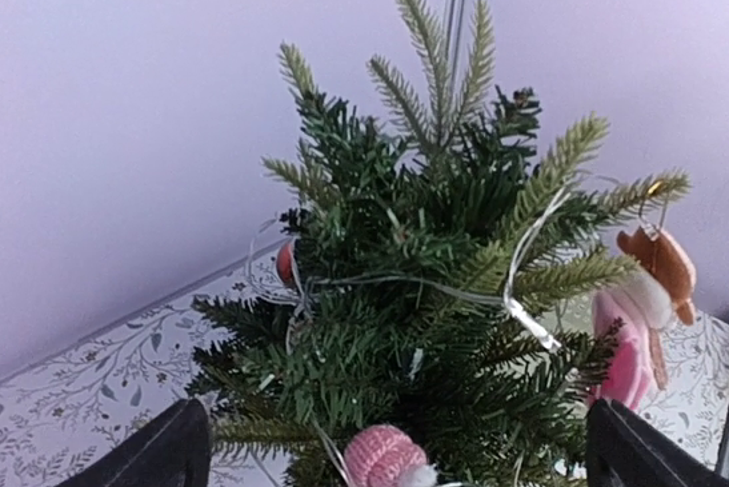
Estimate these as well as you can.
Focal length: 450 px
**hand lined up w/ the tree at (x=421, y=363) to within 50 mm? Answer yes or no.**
No.

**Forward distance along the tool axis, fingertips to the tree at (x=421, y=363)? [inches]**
~4.7 in.

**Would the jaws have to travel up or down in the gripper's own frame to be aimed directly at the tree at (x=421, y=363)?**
Down.

